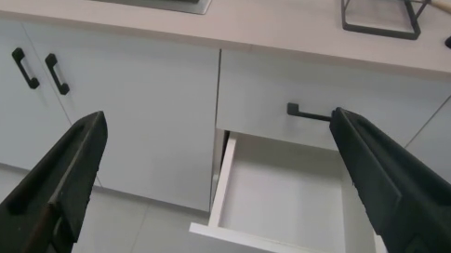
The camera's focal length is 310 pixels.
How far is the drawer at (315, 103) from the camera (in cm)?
56.0
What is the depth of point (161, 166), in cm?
89.1
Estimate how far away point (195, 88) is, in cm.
62.0
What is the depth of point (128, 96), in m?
0.685
